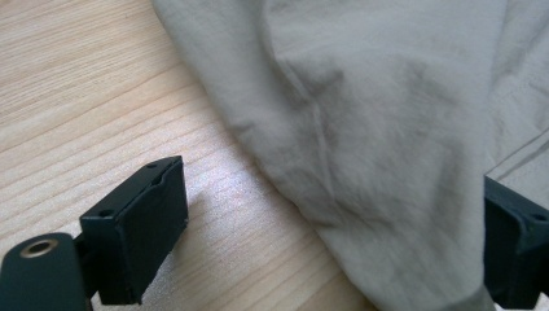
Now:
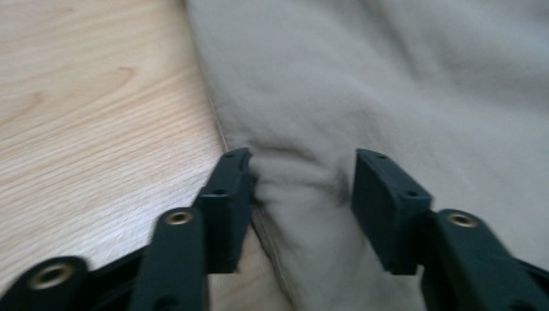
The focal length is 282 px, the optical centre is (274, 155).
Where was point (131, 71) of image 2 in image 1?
out of view
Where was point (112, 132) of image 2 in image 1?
[68, 20]
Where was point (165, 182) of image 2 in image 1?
[111, 50]
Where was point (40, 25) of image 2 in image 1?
out of view
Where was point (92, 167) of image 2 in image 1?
[52, 43]
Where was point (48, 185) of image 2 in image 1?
[15, 56]
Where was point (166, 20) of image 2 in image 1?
out of view
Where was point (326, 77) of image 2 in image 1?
out of view
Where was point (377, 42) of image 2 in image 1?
out of view
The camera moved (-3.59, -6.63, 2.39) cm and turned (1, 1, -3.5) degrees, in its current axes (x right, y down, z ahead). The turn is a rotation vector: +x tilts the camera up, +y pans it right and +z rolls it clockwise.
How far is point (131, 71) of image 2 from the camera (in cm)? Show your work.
In image 1: out of view, so can't triangulate
Estimated depth ≈ 14.4 cm
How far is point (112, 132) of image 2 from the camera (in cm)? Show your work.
In image 1: (68, 20)
Lens distortion: small
Without the rotation = (68, 20) rotated by (-1, -1, 3.5) degrees = (71, 12)
Parallax in y = 12 - 132 = -120 px
Pixels from centre = 12 - 155 = -143 px
Depth = (focal length × move down - pixels from centre × move ahead) / parallax = (282 × (-6.63) - (-143) × 2.39) / (-120) = (-1869.66 - (-341.77)) / (-120) = -1527.89 / (-120) = 12.7 cm
